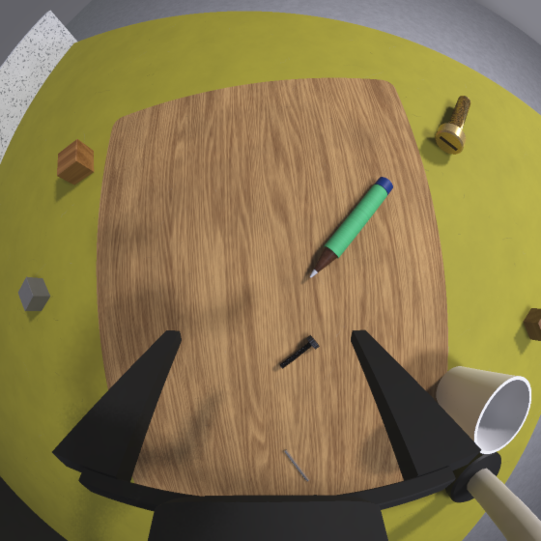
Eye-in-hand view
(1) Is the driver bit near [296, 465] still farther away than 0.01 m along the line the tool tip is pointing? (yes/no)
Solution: yes
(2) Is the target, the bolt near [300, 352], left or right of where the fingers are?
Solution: right
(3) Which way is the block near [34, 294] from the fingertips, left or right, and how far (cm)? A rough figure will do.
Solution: left: 32 cm
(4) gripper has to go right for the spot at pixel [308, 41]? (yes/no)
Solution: yes
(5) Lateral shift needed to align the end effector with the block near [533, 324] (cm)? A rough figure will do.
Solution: right: 33 cm
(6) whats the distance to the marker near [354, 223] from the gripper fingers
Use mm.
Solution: 155 mm
